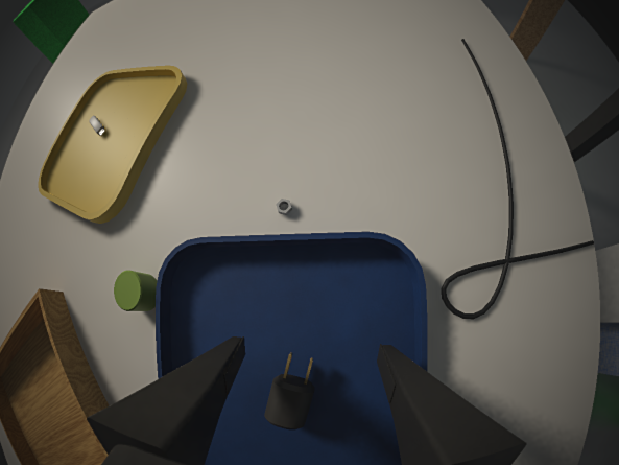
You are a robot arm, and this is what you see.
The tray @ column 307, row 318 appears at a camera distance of 165mm.
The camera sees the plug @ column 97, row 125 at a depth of 218mm.
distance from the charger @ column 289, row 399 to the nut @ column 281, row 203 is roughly 125mm
